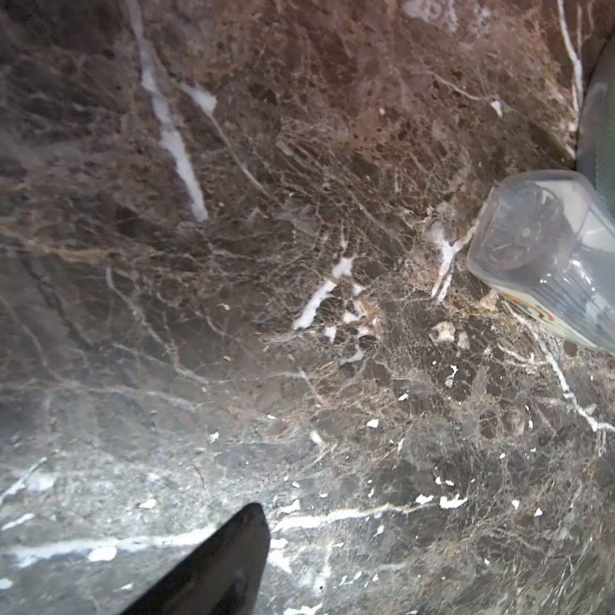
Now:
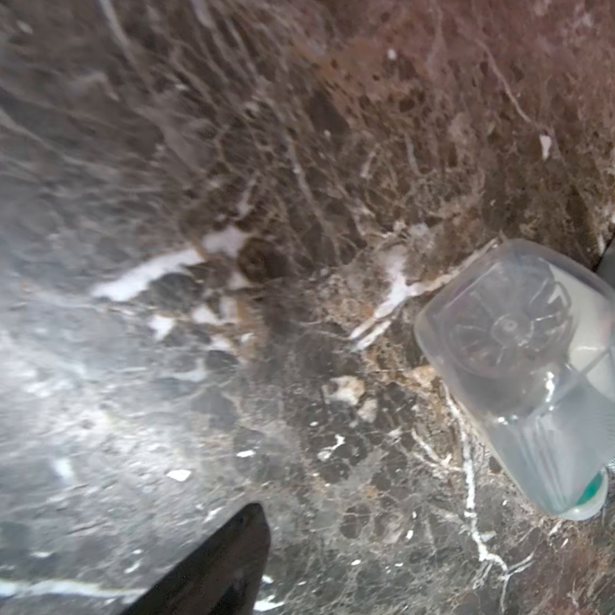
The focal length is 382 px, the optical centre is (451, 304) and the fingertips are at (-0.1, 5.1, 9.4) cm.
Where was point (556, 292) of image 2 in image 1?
[544, 194]
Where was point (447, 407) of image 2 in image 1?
[514, 318]
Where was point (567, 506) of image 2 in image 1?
out of view
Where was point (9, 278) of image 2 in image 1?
[256, 336]
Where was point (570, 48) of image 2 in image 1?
[483, 37]
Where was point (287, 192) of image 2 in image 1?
[361, 223]
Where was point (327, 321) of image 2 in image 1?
[414, 291]
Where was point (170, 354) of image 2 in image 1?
[341, 348]
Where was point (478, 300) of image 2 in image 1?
[500, 229]
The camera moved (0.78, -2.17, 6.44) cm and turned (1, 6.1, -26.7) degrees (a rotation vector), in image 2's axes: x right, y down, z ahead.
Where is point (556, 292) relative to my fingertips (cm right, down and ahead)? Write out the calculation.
Same point in image 1: (544, 194)
Lens distortion: small, but non-square pixels can throw off triangulation
Depth by eye: about 12.7 cm
Right of the camera = (x - centre x) * depth / focal length = (556 - 451) * 12.7 / 382 = 3.5 cm
Down from the camera = (y - centre y) * depth / focal length = (292 - 304) * 12.7 / 382 = -0.4 cm
Offset = (right, down, depth) - fingertips = (3.5, -0.4, 12.7) - (-0.1, 5.1, 9.4) = (3.6, -5.5, 3.3) cm
Would closing now pinch that exact spot? no
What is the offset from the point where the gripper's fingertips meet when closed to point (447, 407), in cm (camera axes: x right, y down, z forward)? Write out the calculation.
Same point in image 1: (514, 318)
Lens distortion: small, but non-square pixels can throw off triangulation
Depth by eye: about 18.2 cm
Right of the camera: about -0.2 cm
Down from the camera: about 4.6 cm
Offset = (right, down, depth) - fingertips = (-0.2, 4.6, 18.2) - (-0.1, 5.1, 9.4) = (-0.1, -0.5, 8.8) cm
Would closing now pinch that exact spot? no
